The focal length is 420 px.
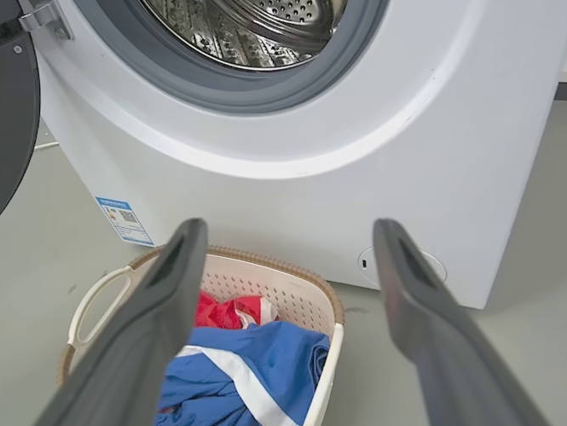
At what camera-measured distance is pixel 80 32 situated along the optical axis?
46.7 cm

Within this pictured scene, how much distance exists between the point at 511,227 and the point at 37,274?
2.601 feet

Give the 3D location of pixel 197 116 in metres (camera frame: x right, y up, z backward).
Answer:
(-0.103, 0.115, -0.499)

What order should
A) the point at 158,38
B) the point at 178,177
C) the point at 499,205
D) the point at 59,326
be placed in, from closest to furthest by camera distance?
the point at 499,205
the point at 158,38
the point at 178,177
the point at 59,326

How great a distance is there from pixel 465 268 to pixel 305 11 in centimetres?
51.2

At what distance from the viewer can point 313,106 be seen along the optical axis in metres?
0.435

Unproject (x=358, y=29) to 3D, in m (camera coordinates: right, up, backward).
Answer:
(0.064, 0.159, -0.362)

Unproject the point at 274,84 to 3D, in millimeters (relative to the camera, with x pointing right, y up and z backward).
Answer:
(-10, 134, -437)

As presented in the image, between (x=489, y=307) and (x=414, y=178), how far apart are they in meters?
0.283

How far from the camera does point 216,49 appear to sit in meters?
0.533

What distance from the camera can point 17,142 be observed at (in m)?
0.467

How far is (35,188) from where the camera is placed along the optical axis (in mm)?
998

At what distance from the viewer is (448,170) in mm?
416

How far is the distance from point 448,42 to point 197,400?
1.451ft

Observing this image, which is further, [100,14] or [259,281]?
[259,281]

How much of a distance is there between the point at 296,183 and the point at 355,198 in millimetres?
71

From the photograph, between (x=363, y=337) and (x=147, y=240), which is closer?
(x=363, y=337)

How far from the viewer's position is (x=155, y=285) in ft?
0.289

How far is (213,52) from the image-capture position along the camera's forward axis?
524 millimetres

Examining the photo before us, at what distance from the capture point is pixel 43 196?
966 mm

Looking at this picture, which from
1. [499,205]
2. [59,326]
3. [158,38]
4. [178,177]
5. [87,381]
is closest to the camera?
[87,381]

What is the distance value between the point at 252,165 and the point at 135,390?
1.491 ft

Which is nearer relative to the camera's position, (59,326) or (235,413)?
(235,413)
